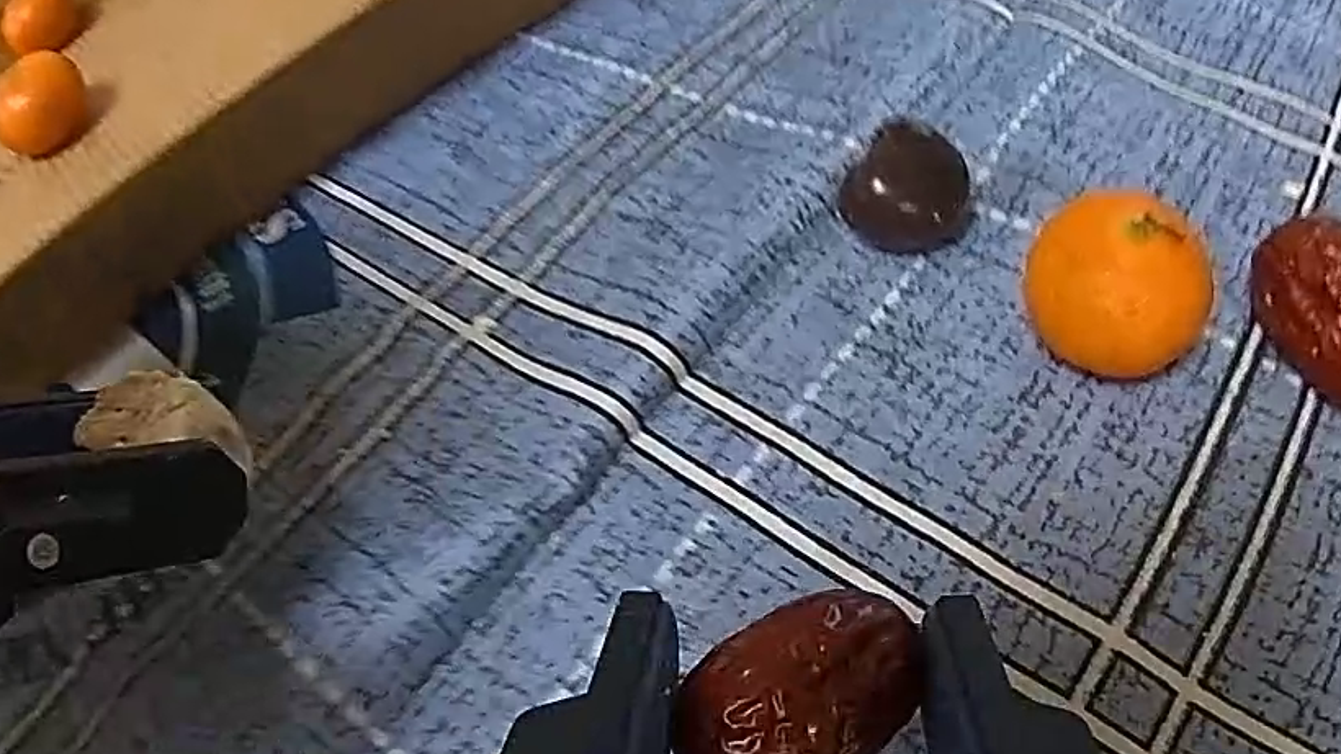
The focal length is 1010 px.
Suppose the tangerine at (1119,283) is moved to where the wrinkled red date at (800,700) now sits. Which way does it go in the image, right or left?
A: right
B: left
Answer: B
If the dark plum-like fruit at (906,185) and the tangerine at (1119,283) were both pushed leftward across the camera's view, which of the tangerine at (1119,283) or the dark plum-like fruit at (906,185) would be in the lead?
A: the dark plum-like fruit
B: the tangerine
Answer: A
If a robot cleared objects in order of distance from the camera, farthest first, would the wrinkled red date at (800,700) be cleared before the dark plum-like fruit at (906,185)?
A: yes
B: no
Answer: B
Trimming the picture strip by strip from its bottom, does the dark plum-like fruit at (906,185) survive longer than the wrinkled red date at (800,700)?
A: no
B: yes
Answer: B
